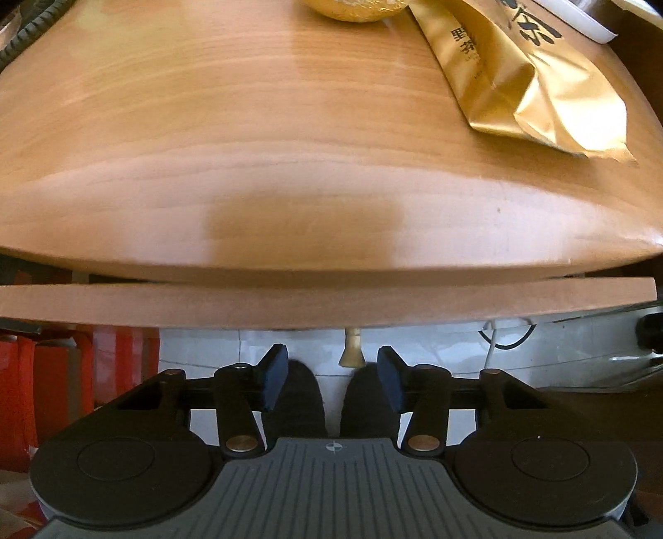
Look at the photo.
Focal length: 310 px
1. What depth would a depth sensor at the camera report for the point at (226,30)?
around 0.061 m
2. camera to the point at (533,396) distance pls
around 0.074 m
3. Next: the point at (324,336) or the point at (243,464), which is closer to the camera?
the point at (243,464)
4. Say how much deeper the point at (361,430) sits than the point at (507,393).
around 0.343 m
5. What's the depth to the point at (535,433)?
around 0.056 m
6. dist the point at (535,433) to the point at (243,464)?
around 0.067 m
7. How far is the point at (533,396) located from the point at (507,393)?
around 0.009 m
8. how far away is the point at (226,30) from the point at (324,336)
around 0.465 m
